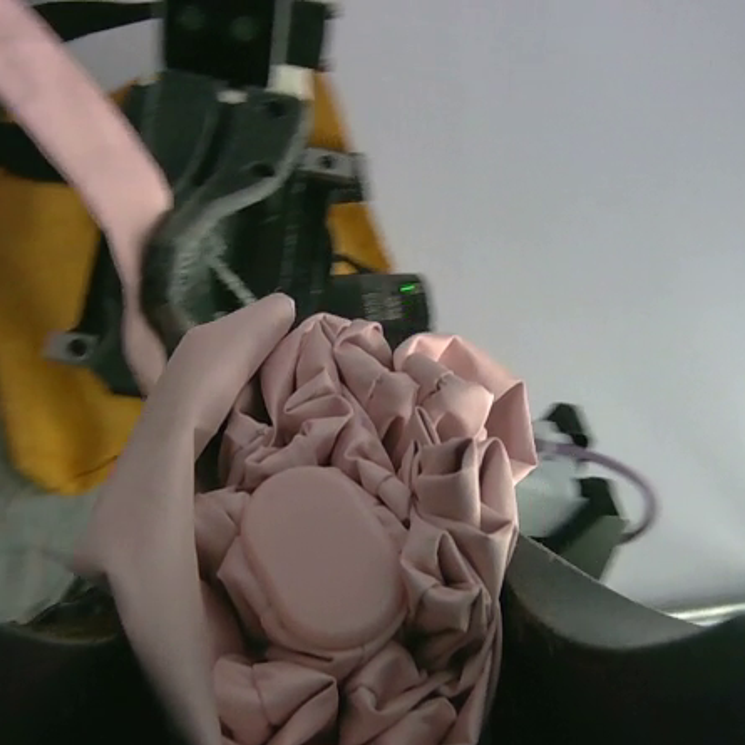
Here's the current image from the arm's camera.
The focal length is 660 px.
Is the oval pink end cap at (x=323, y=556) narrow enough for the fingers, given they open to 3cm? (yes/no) yes
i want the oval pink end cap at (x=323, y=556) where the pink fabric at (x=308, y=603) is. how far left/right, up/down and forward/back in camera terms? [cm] 0.2cm to the left, 0.5cm down, 0.3cm back
